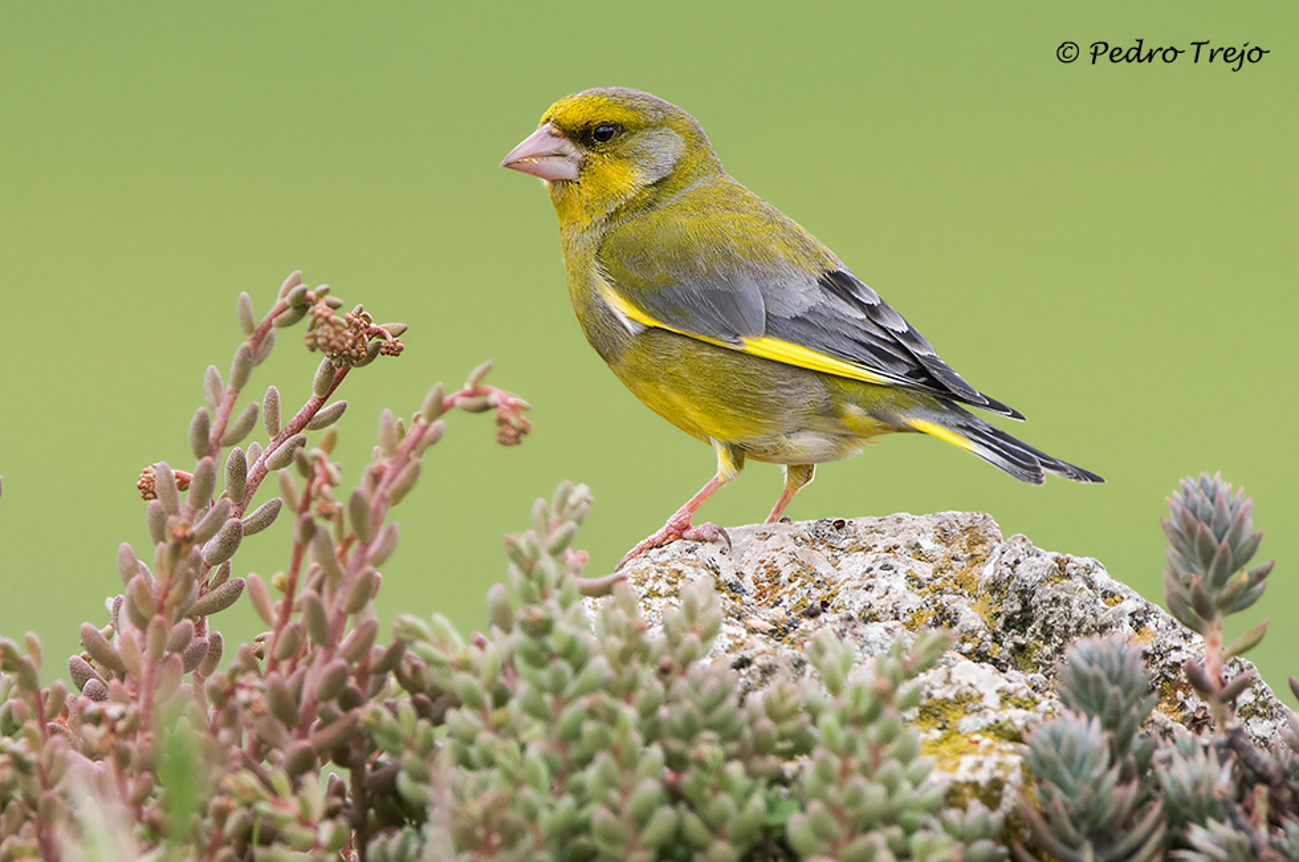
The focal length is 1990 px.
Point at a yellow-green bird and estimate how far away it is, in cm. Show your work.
Location: (734, 310)
Edges: (522, 141), (1100, 480)
Size in pixels = √((1100 - 522)² + (480 - 141)²) = 670 px
Actual size ≈ 15.3 cm
Depth = focal length × actual size / size in pixels = 1990 × 15.3 / 670 = 45.4 cm
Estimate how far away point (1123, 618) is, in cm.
31.6
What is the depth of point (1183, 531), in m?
0.27
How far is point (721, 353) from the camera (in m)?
0.44
